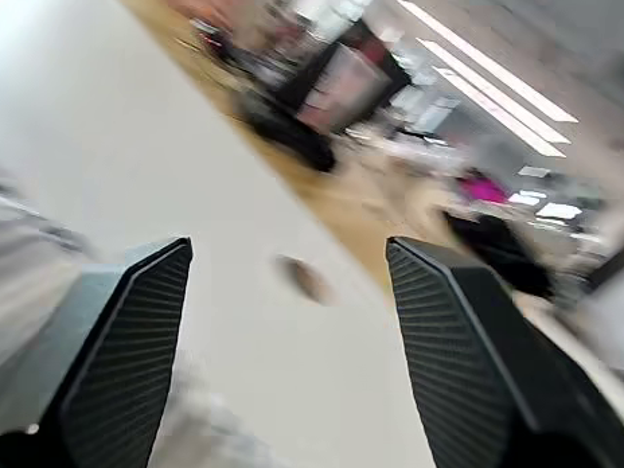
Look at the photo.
how far away is pixel (210, 464) from the camera in this shot
1. 0.153 meters
2. 0.335 meters
Answer:
1. 0.153 meters
How far into the scene is pixel (153, 424), counting from the camera?
1. 0.135 meters
2. 0.081 meters
Answer:
2. 0.081 meters
Along the viewing direction, how far away is pixel (322, 77)?
1. 1.772 meters
2. 0.821 meters
Answer:
2. 0.821 meters
Quick one: depth of pixel (444, 276)?
1. 0.010 meters
2. 0.037 meters
3. 0.073 meters
4. 0.019 meters
Answer:
3. 0.073 meters
